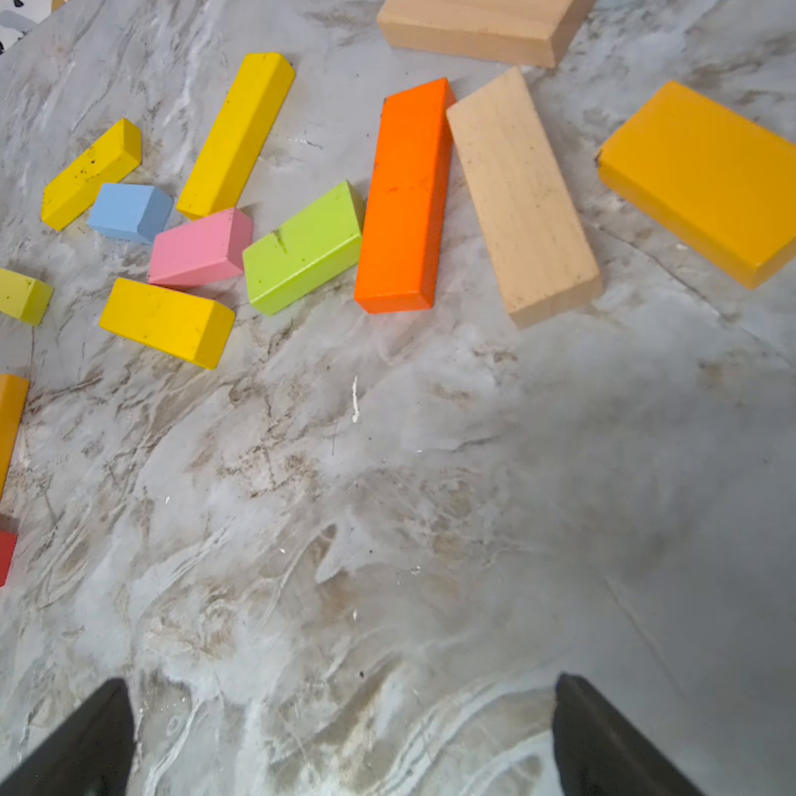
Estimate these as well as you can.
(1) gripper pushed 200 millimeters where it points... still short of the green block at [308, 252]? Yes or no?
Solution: No.
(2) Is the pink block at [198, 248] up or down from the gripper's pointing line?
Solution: Up.
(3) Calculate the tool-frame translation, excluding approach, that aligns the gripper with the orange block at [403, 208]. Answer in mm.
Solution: Right by 21 millimeters; up by 68 millimeters.
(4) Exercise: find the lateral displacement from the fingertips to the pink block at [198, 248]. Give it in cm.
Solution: Left by 7.8 centimeters.
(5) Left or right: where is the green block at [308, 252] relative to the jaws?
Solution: Left.
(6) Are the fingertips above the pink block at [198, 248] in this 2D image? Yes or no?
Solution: No.
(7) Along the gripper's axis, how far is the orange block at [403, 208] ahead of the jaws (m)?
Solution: 0.149 meters.
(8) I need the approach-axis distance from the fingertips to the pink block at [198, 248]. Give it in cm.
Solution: 20.5 centimeters.
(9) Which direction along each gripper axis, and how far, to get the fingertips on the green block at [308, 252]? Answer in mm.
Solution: Left by 18 millimeters; up by 49 millimeters; forward by 163 millimeters.
